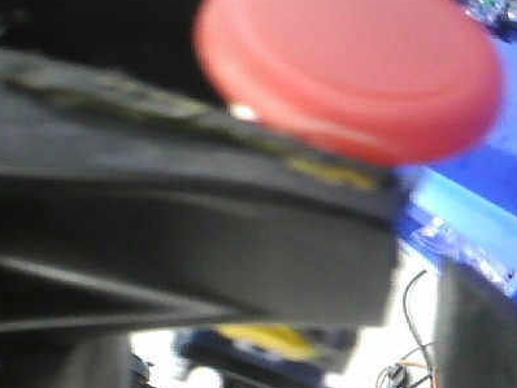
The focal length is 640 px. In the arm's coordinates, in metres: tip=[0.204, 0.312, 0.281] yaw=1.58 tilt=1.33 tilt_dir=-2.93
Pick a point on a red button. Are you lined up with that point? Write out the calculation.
Red button: at (348, 56)
Where the gripper would land if it went straight down: (285, 317)
Gap right in the image ~ 0.044 m
Gap up in the image ~ -0.008 m (measured parallel to the ground, though from here the point appears above the landing spot)
Image right, in the arm's axes = (cos(yaw), sin(yaw)) = (cos(1.58), sin(1.58)) = (-0.009, 1.000)
Image up, in the arm's axes = (-sin(yaw), cos(yaw)) = (-1.000, -0.009)
Move = gap right * image right + gap up * image up = 0.044 * (-0.009, 1.000) + (-0.008) * (-1.000, -0.009) = (0.008, 0.044) m
Target = tip + move = (0.204, 0.312) + (0.008, 0.044) = (0.212, 0.356) m
Length of the move = sqrt(0.008**2 + 0.044**2) = 0.045 m
Lined up (within 0.02 m)? 0.045 >= 0.02, so no
